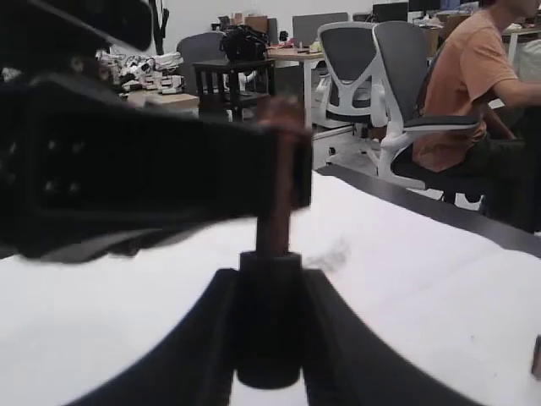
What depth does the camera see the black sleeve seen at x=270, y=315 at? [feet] I'd estimate 0.3 ft.
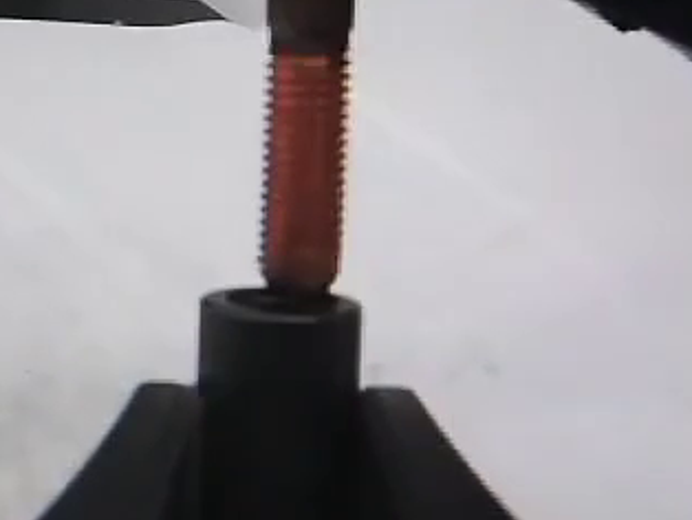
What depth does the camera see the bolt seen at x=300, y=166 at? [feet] I'd estimate 0.4 ft.
